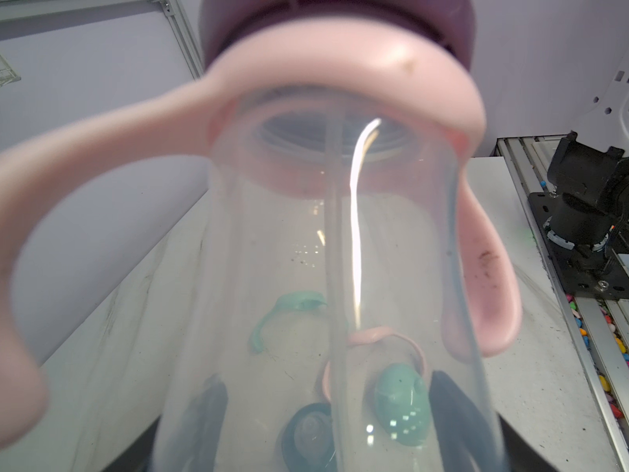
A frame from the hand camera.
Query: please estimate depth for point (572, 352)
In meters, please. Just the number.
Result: 0.276
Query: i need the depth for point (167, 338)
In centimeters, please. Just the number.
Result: 41.5
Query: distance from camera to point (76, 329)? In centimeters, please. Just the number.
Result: 46.8
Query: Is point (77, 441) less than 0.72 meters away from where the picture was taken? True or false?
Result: true
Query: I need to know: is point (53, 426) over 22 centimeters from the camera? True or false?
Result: true
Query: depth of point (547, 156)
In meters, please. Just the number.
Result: 0.518
